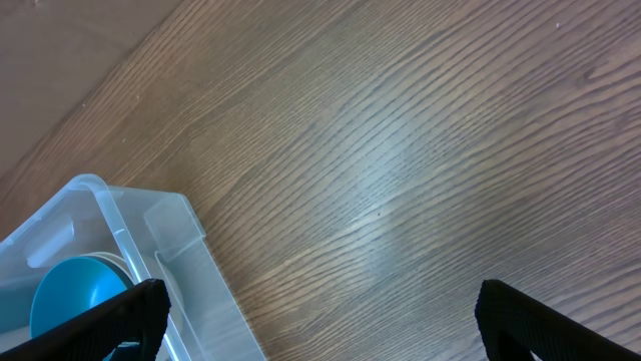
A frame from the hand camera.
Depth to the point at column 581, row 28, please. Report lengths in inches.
12.0 inches

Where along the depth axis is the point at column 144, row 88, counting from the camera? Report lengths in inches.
18.2 inches

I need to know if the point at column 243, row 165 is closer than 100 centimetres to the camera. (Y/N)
Y

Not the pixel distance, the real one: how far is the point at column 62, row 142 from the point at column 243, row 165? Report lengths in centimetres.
33.0 centimetres

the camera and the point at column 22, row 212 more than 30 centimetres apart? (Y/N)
Y

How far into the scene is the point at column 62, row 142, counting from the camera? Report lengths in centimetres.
51.1 centimetres

